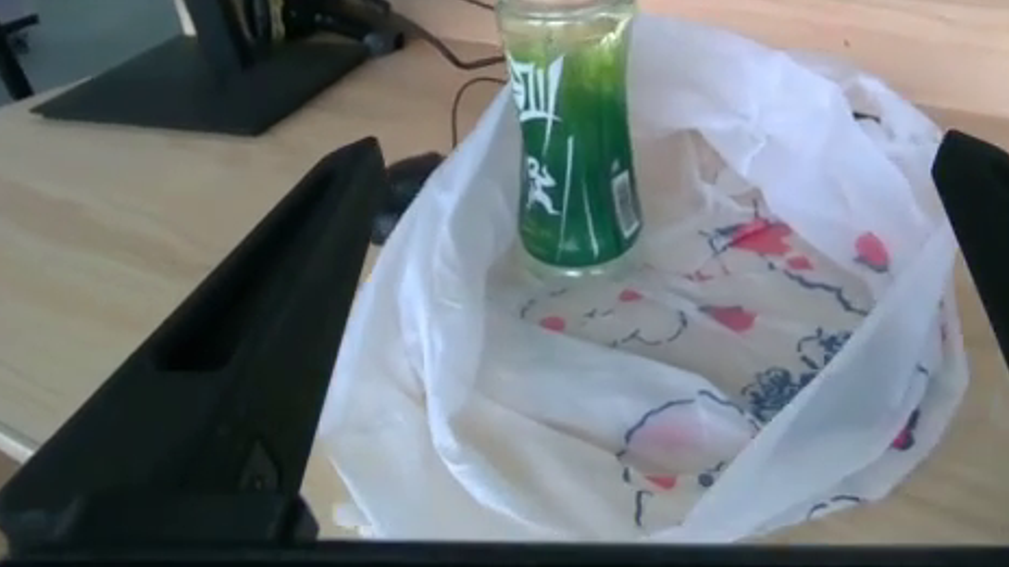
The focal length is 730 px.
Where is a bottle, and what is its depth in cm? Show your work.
Location: (570, 79)
Edges: (505, 52), (628, 40)
Span in pixels = √((628 - 505)² + (52 - 40)²) = 124 px
True span ≈ 5.8 cm
Distance = focal length × true span / span in pixels = 730 × 5.8 / 124 = 34.1 cm
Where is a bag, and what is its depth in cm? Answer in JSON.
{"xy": [790, 361], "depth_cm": 34.9}
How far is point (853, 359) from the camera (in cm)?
29.8
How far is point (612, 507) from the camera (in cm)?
26.6
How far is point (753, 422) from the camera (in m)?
0.310
